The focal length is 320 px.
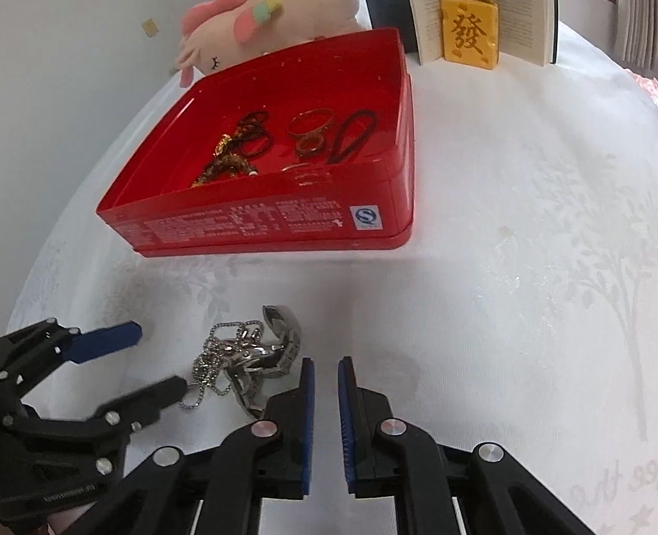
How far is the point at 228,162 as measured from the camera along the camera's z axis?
279 mm

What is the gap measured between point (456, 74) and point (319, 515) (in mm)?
412

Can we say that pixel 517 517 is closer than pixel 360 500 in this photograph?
Yes

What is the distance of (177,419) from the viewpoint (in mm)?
169

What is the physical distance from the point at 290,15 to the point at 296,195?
37.1 cm

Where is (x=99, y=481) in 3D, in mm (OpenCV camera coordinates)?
(-93, 85, 80)

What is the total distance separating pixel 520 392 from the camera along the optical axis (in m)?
0.125

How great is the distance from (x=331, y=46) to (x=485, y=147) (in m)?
0.193

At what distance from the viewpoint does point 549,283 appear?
148 millimetres

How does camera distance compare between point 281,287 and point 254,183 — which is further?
point 281,287

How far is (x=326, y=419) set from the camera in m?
0.148

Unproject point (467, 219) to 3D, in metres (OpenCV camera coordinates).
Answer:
(0.087, -0.031, 0.186)

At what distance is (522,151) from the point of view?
205 mm

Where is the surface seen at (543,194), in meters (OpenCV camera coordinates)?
(0.148, -0.052, 0.179)

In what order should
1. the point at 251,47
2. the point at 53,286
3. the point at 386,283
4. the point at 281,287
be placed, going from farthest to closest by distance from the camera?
1. the point at 251,47
2. the point at 53,286
3. the point at 281,287
4. the point at 386,283

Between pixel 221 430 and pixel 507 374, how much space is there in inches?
6.22

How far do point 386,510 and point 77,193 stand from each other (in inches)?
27.20

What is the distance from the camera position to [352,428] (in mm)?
79

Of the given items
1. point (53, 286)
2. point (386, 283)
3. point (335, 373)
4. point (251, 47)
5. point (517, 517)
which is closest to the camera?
point (517, 517)

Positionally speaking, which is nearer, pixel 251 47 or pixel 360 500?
pixel 360 500

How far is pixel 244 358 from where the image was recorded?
156mm

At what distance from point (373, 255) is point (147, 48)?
1.637 meters

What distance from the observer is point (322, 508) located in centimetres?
12.2
